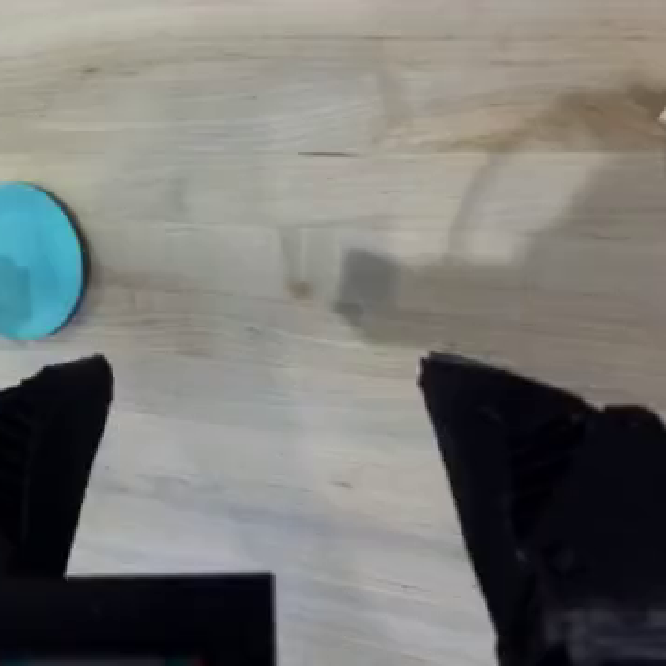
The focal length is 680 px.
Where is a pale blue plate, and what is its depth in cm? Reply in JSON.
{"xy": [17, 243], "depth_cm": 49.7}
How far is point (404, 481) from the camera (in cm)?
42.8
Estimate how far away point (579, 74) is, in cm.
35.7
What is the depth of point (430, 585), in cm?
43.3
